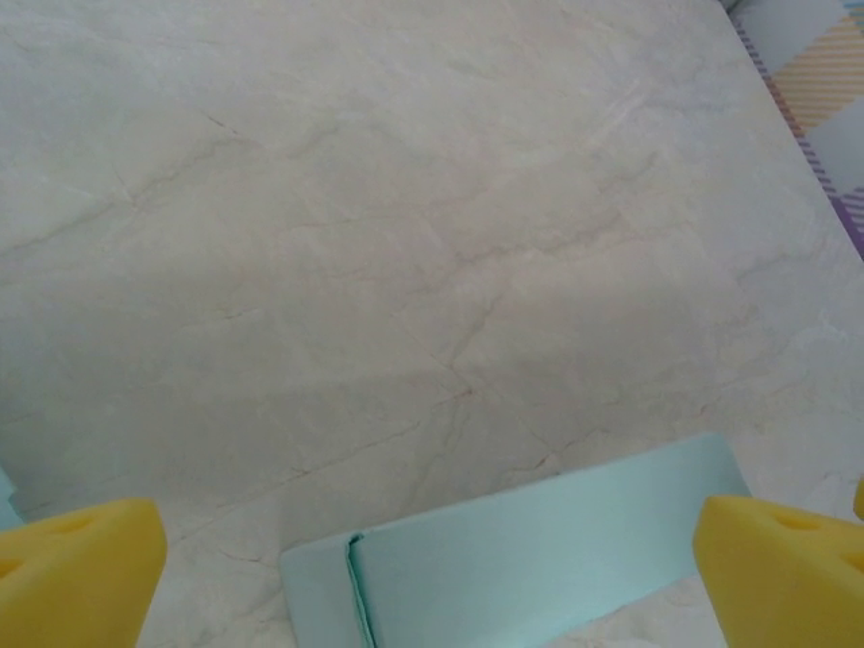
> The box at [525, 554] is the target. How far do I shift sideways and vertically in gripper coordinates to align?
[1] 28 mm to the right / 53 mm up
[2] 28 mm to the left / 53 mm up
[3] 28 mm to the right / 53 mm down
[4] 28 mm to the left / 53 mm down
3
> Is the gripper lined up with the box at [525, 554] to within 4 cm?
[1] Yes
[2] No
2
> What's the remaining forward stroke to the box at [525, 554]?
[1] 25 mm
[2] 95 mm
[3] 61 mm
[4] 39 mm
4
